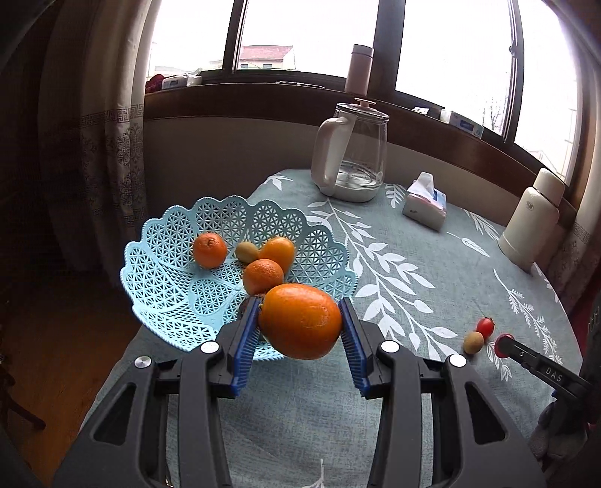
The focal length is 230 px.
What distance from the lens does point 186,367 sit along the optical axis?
0.063m

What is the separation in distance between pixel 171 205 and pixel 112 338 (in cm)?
70.5

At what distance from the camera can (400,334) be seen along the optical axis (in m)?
0.221

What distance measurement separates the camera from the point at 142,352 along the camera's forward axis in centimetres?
15.7

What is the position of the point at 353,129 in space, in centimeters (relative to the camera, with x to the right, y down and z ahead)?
(10.4, -22.0, 38.7)

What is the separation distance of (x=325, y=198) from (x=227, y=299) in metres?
0.310

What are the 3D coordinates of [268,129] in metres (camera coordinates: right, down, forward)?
(-0.090, -0.350, 0.628)

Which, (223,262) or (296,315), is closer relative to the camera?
(296,315)

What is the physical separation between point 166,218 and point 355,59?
0.630 meters

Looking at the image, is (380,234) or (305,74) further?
(305,74)

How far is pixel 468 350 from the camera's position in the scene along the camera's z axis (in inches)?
7.69

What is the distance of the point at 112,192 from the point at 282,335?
39.26 inches

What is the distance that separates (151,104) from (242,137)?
16.93 inches

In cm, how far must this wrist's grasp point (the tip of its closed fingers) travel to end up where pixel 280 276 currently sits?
8.9

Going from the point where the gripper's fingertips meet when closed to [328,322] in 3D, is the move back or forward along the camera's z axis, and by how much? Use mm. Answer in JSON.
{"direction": "back", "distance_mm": 29}

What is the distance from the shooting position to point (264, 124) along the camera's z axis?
0.621m

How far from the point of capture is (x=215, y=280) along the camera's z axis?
9.34 inches

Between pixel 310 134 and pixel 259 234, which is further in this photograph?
pixel 310 134

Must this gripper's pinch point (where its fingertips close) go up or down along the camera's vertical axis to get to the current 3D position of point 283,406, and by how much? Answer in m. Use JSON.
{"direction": "down", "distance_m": 0.090}

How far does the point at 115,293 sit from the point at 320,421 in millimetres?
1308

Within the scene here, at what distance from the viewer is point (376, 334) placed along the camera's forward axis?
87 millimetres

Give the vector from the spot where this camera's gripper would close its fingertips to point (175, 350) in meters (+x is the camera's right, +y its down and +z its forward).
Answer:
(-0.107, 0.056, 0.037)

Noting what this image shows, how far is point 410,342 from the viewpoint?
0.213m

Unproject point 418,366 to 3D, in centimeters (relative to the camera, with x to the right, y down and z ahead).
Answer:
(4.1, 4.1, 6.3)

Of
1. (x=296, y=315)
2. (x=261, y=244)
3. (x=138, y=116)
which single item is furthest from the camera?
(x=138, y=116)

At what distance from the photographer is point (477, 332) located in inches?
8.62

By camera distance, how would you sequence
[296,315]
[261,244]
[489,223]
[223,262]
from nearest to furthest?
[296,315] → [223,262] → [261,244] → [489,223]
